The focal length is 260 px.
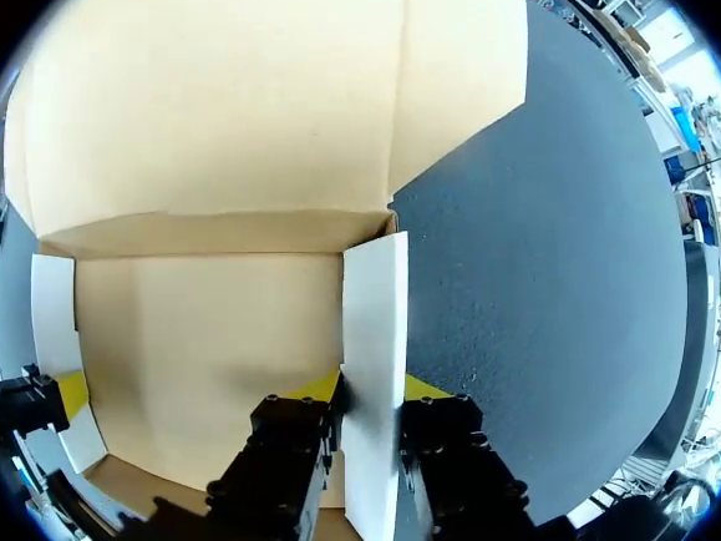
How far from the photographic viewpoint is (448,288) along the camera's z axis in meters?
0.11

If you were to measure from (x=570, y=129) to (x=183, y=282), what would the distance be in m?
0.28

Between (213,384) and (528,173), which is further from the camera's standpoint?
(528,173)

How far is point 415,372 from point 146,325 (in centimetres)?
13.7

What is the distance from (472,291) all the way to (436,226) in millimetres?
34

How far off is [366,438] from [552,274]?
0.416 feet

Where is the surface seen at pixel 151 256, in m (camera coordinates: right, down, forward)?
(-0.108, -0.009, 0.104)

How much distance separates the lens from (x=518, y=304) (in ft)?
0.38

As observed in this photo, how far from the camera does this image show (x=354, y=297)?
9.8 centimetres

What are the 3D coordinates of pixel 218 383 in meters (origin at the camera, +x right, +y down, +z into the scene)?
(-0.068, 0.052, 0.103)

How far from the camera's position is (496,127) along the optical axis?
0.12m

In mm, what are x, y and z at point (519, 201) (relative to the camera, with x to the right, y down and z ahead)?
(86, -39, 120)

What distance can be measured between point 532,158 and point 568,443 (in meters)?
0.20

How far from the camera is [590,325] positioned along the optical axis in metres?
0.12

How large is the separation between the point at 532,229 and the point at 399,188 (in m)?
0.08

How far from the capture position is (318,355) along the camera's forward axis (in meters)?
0.11

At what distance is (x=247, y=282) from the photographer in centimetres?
10.8

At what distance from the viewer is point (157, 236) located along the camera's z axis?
0.284 feet

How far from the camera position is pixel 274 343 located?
10.8cm
